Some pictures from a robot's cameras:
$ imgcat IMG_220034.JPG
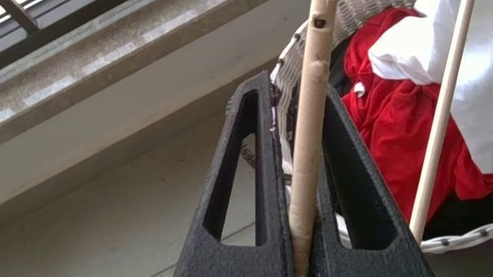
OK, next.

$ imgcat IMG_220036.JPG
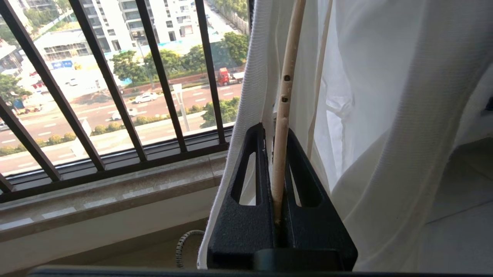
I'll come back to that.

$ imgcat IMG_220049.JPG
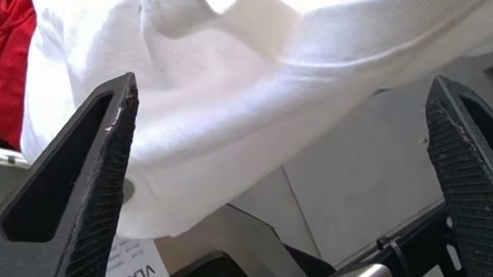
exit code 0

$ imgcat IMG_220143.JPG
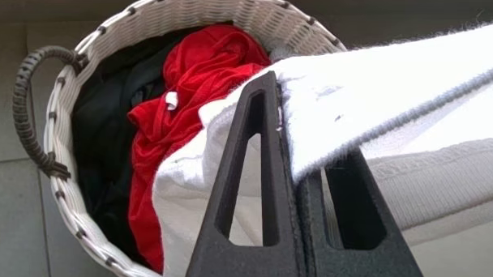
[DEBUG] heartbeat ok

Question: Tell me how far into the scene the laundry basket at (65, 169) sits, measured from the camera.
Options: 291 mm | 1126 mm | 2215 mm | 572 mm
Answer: 572 mm

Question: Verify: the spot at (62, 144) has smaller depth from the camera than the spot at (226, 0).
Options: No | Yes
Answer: Yes

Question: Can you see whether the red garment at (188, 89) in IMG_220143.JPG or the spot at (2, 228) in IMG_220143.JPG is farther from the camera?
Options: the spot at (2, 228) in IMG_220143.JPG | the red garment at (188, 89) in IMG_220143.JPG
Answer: the spot at (2, 228) in IMG_220143.JPG

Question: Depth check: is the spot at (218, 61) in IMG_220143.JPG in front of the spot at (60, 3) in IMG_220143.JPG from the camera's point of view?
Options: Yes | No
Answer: Yes

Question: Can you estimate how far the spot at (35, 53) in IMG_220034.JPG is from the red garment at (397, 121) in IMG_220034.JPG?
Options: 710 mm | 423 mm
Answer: 710 mm

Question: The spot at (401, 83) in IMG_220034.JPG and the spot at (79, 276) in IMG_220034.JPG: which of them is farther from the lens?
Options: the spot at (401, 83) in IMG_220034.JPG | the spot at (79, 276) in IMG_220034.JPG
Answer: the spot at (79, 276) in IMG_220034.JPG

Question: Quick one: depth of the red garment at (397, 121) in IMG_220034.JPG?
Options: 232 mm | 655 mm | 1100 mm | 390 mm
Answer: 655 mm

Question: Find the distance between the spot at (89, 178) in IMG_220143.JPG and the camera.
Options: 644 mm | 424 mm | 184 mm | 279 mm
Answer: 644 mm

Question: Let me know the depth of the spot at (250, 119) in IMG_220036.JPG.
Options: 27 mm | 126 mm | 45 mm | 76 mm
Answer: 126 mm

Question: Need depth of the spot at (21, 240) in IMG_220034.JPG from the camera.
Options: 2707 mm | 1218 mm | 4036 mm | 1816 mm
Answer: 1218 mm

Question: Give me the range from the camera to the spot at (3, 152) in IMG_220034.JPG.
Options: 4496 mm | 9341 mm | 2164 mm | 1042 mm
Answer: 1042 mm

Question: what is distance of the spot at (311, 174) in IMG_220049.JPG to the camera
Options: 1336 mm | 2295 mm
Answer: 1336 mm

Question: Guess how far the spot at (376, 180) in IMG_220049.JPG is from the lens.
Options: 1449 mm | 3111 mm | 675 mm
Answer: 1449 mm

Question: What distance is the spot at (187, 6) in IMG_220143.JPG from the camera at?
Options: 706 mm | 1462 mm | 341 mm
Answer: 706 mm

